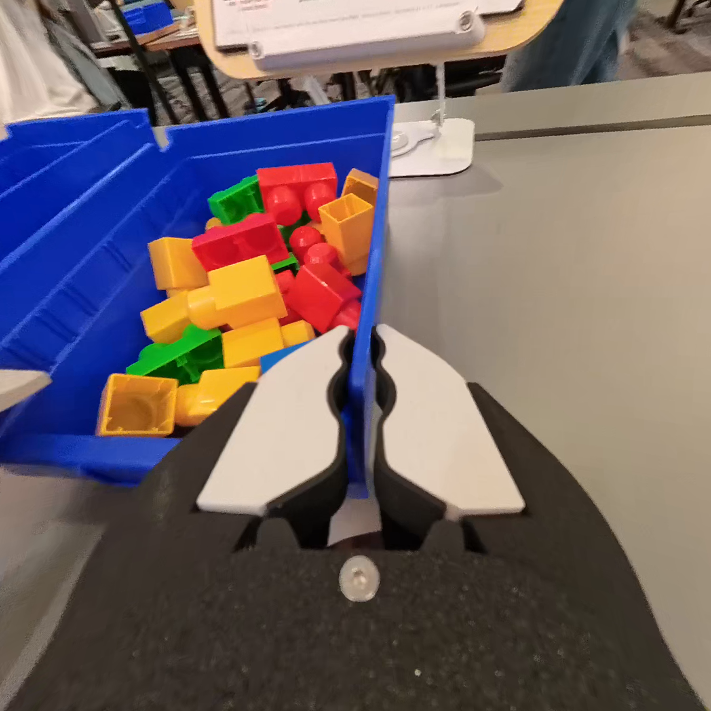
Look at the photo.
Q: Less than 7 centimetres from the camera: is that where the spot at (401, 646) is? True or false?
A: true
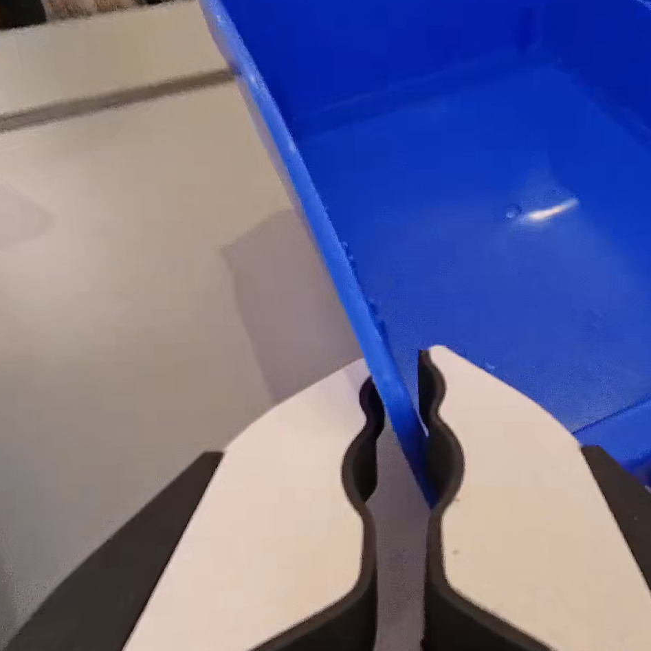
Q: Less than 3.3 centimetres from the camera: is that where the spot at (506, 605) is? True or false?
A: false
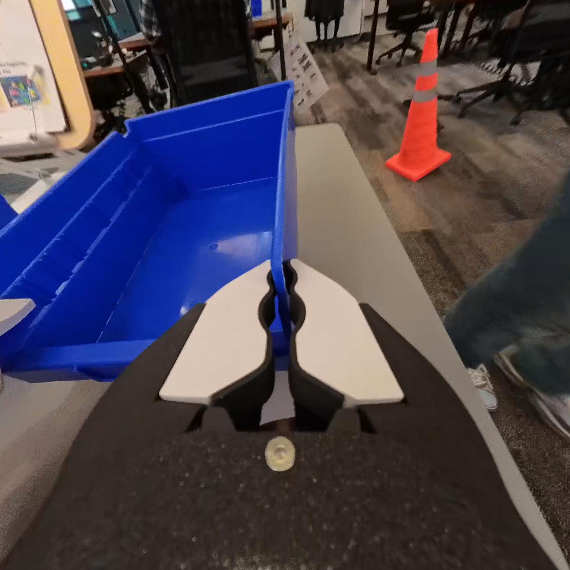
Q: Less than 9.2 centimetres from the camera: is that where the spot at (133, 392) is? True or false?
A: true
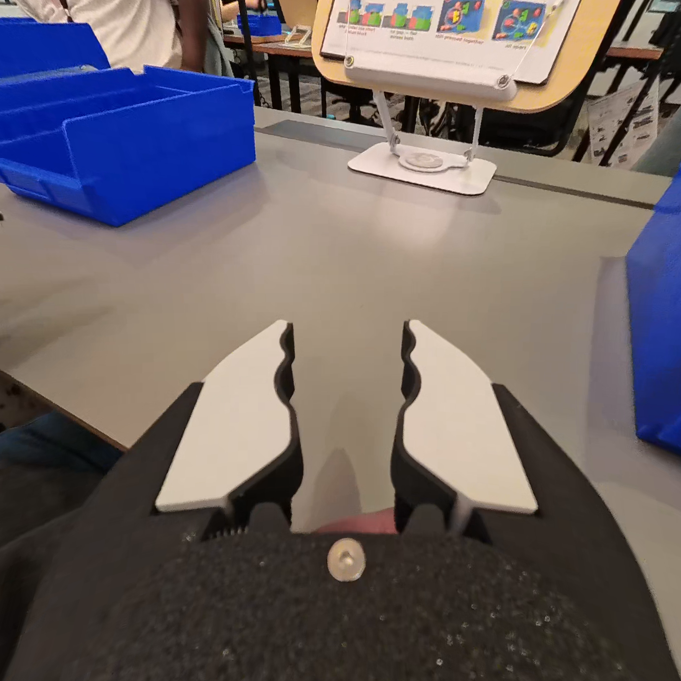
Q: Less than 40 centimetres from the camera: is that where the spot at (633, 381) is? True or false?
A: true
